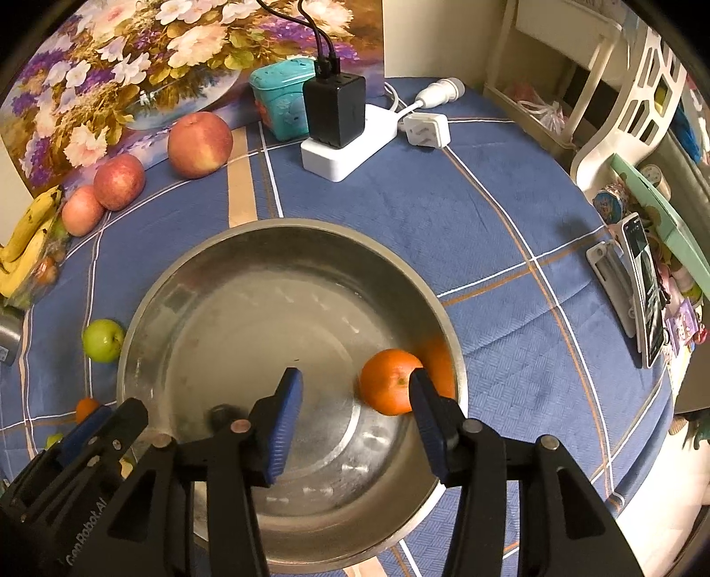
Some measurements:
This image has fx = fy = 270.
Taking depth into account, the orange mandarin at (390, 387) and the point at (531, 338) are 0.13 meters apart.
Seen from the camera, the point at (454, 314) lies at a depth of 0.19 meters.
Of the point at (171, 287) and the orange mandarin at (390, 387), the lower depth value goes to the orange mandarin at (390, 387).
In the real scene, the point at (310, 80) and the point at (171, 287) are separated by 0.20 meters, point to point.
